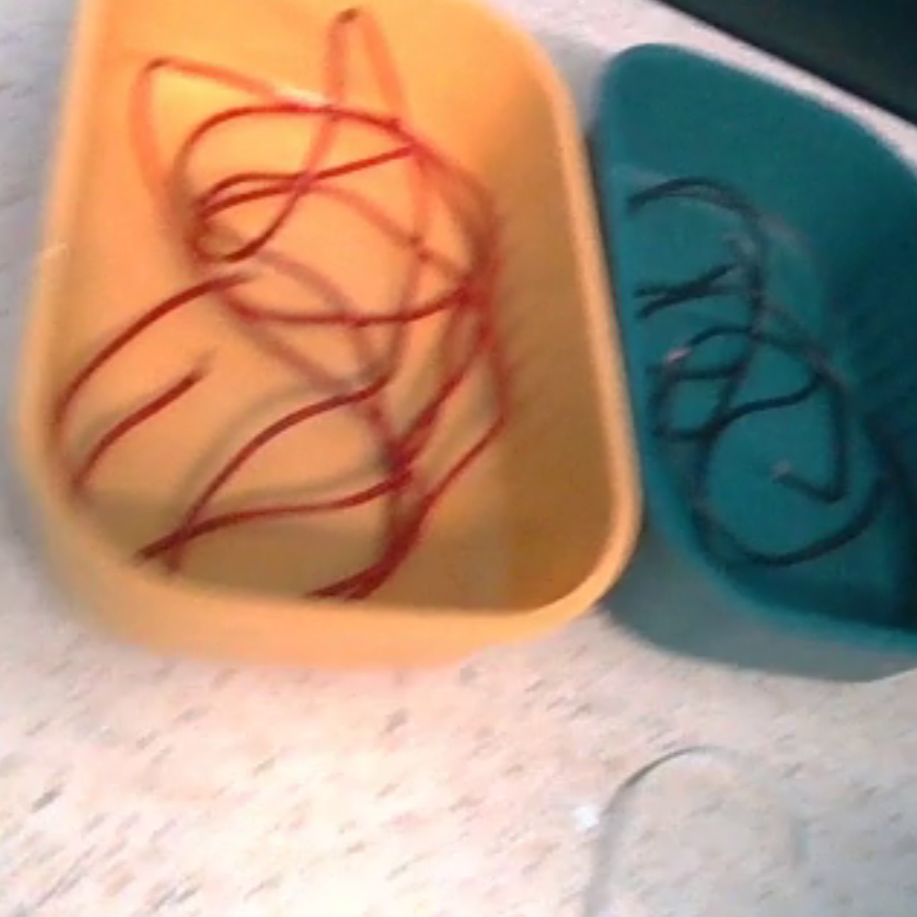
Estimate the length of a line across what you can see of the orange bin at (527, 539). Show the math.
Physical size ≈ 16.3 cm
Edge pixels: (41, 257), (617, 353)
Apparent size = √((617 - 41)² + (353 - 257)²) = 584 px
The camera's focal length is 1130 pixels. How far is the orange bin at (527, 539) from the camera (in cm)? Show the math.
Distance = focal length · physical size / apparent size = 1130 · 16.3 / 584 = 31.5 cm
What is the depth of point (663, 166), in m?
0.489
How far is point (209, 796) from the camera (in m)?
0.289
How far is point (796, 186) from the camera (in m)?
0.501
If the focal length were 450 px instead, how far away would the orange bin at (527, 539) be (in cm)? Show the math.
Distance = focal length · physical size / apparent size = 450 · 16.3 / 584 = 12.6 cm
